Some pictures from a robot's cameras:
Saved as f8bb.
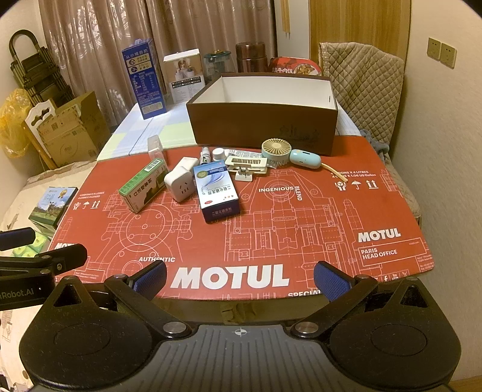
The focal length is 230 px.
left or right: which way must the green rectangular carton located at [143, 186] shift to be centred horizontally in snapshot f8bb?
Right
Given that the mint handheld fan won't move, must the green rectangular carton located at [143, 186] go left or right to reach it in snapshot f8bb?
Right
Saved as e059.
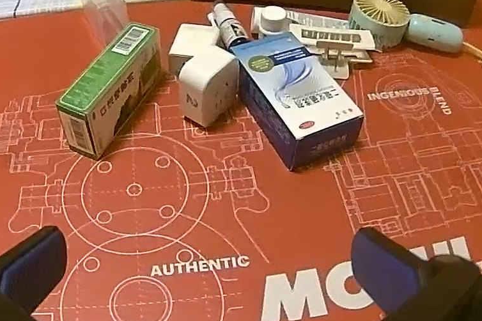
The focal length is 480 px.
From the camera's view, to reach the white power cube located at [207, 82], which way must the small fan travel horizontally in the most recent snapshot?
Left
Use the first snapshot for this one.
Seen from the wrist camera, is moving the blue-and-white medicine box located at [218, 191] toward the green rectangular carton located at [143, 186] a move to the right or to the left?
Left
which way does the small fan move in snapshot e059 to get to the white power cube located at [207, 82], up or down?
Down
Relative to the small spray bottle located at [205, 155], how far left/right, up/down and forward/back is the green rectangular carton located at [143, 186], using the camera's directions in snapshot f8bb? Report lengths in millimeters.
Left by 114 mm, then down by 73 mm, then back by 73 mm
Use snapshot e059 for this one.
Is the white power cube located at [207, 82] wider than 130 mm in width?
No
